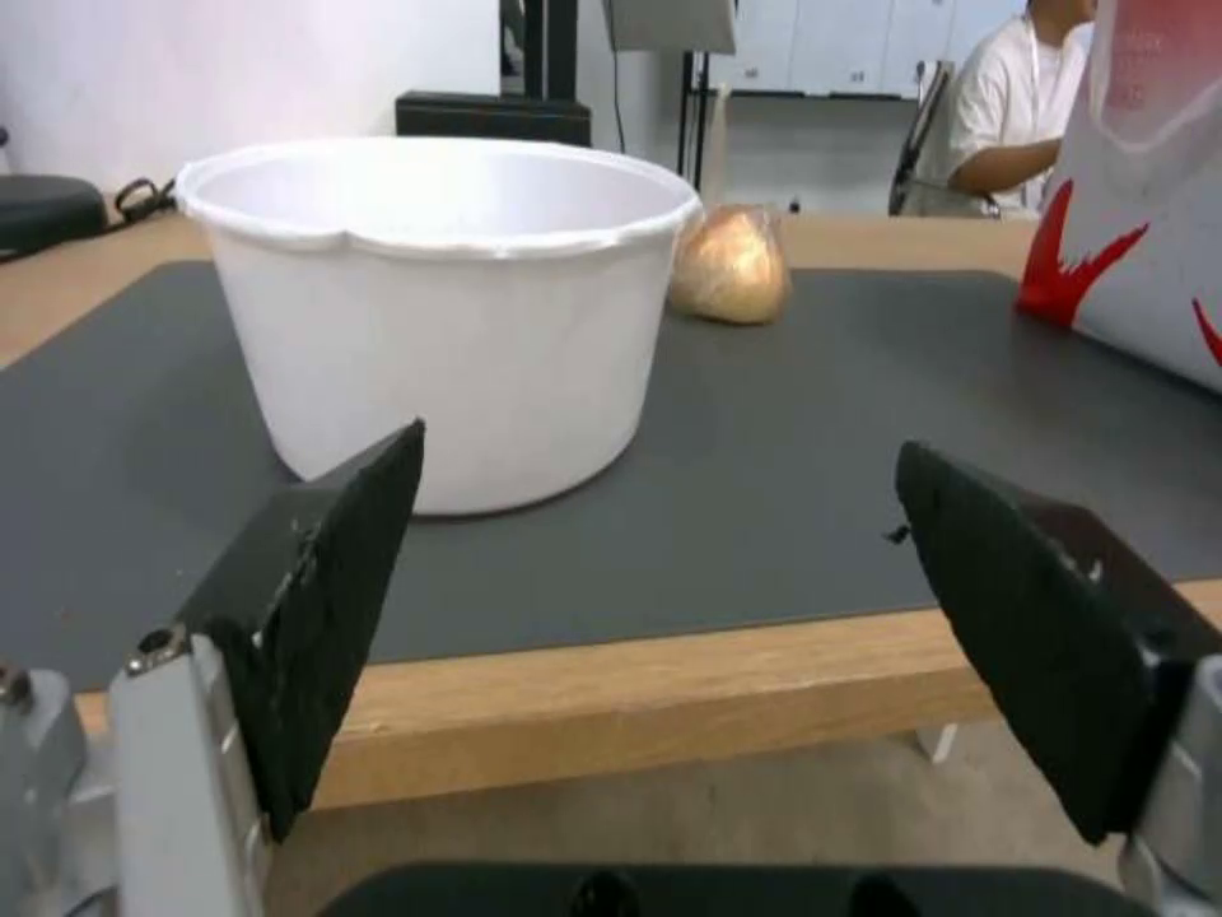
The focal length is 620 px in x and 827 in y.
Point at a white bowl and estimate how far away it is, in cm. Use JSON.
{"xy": [465, 284], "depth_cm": 21.0}
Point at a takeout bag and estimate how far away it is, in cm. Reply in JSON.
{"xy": [1127, 250], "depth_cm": 42.9}
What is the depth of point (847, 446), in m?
0.333
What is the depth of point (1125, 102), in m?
0.408
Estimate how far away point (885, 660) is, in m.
0.225
